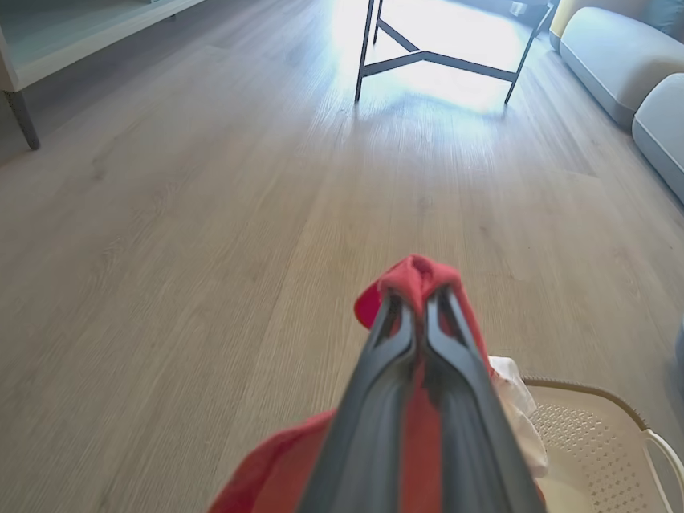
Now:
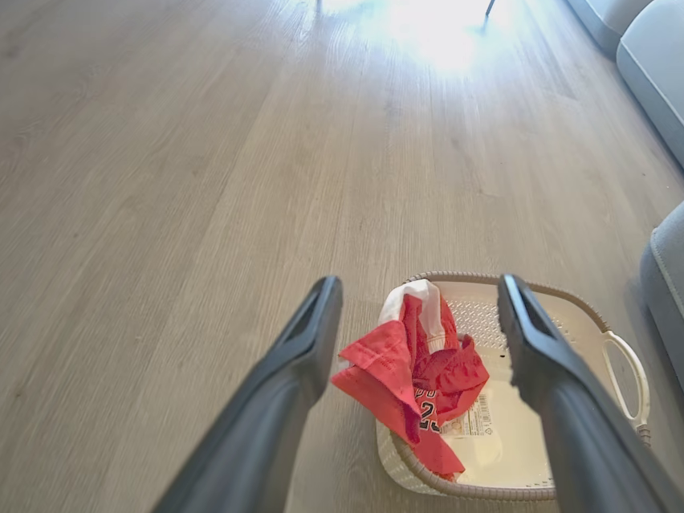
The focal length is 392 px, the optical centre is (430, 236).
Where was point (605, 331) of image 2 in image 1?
[644, 429]
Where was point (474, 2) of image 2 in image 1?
[494, 93]
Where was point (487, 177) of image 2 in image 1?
[517, 263]
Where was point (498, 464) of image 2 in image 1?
out of view
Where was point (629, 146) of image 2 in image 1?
[653, 219]
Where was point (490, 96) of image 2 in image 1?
[514, 182]
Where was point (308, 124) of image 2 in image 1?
[351, 223]
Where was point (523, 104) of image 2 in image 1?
[546, 187]
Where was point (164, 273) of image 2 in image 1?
[229, 378]
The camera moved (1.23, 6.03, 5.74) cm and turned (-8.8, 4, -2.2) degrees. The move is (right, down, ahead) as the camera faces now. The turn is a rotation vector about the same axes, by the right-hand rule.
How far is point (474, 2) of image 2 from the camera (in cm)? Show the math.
Match in image 1: (494, 93)
Lens distortion: small
Corrected for the turn = (494, 93) rotated by (8.8, -4, 2.2) degrees = (477, 24)
Shift in y = 24 − 2 = 22 px
Pixels from centre = 24 − 236 = -212 px
Depth = (focal length × move down − pixels from centre × move ahead) ÷ shift = (392 × 6.03 − (-212) × 5.74) ÷ 22 = (2363.76 − (-1216.88)) ÷ 22 = 3580.64 ÷ 22 = 162.8 cm
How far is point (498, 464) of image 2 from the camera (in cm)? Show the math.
Match in image 1: out of view, so can't triangulate
Depth ≈ 48.8 cm
